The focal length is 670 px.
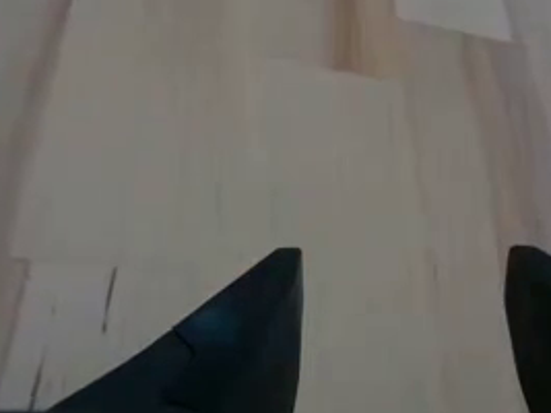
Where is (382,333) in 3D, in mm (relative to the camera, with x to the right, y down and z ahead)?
(24, 28, 149)

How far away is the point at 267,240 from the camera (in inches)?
6.07

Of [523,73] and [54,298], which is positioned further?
[523,73]

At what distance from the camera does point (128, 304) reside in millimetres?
140

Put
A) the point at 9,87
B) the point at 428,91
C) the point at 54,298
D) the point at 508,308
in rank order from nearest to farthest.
the point at 508,308, the point at 54,298, the point at 9,87, the point at 428,91

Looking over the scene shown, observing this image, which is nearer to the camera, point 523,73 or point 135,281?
point 135,281

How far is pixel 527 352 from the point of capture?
0.094 m

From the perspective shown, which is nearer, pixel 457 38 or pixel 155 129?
pixel 155 129

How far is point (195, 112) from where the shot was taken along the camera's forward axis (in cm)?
16.7

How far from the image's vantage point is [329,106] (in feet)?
0.584

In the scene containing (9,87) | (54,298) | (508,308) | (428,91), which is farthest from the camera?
(428,91)

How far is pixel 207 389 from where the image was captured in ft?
0.210

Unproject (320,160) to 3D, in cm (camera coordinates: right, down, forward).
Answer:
(1.2, -1.2, 16.9)

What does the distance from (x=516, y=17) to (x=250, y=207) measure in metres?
0.125

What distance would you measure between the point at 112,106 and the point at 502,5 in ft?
0.450

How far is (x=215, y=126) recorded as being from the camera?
16.6cm

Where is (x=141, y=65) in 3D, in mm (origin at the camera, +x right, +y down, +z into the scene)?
(-34, -36, 171)

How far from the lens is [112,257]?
0.144 metres

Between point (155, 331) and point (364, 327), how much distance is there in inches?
1.76

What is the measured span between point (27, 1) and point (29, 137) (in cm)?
4.2

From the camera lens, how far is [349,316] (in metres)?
0.149

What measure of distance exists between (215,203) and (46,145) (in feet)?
0.130
